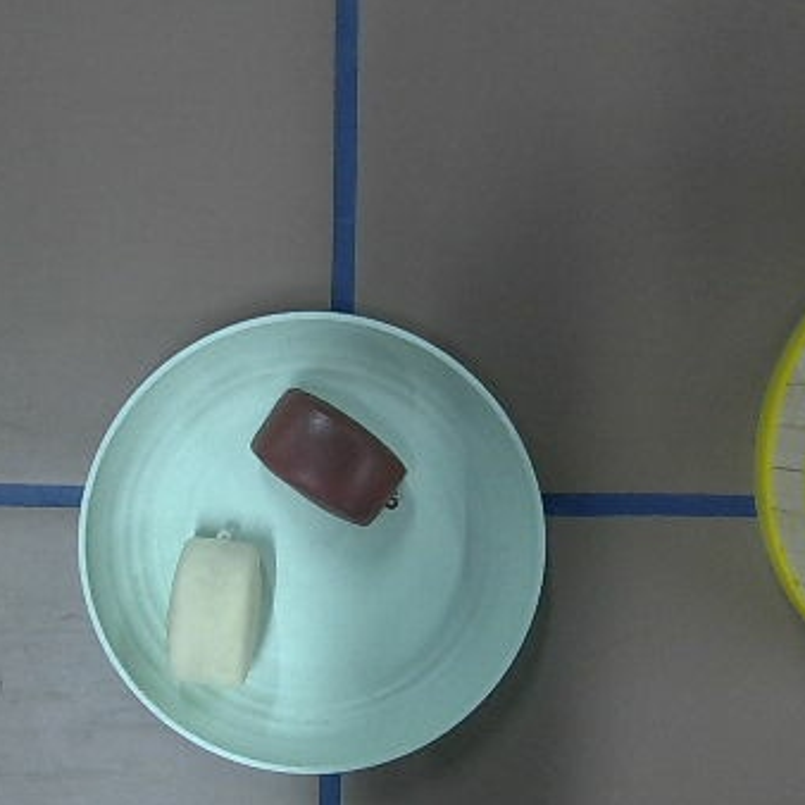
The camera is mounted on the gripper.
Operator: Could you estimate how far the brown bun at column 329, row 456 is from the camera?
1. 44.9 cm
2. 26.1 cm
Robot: 1.
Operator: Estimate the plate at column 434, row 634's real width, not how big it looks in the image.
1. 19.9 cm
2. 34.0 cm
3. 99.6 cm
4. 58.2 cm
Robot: 1.
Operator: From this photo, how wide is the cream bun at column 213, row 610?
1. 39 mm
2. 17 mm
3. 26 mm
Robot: 1.
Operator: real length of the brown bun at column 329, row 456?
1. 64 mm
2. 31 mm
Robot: 1.
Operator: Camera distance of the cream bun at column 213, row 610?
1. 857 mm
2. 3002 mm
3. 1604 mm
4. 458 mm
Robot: 4.
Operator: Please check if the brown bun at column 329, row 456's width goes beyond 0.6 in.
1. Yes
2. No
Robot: 1.
